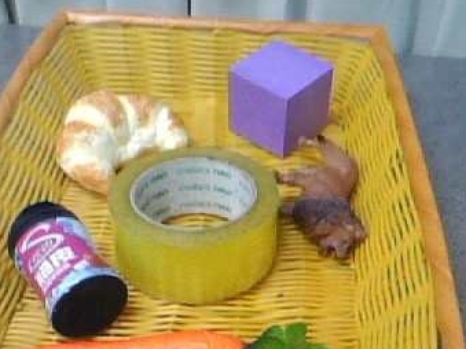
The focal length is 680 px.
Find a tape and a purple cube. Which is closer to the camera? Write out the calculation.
Tape: pixel (178, 263), depth ~ 40.1 cm
Purple cube: pixel (281, 84), depth ~ 50.9 cm
Comparison: 40.1 < 50.9
Answer: tape
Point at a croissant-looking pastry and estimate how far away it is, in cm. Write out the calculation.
Location: (110, 127)
Edges: (59, 165), (165, 103)
Size in the image = sqrt((165 - 59)**2 + (165 - 103)**2) = 123 px
True size ~ 9.4 cm
Depth = focal length * true size / size in the image = 680 * 9.4 / 123 = 52.0 cm
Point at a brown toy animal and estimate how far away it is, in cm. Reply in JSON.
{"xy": [325, 215], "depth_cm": 45.7}
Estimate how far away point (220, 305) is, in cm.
43.0
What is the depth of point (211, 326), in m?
0.416
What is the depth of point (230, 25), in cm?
57.4
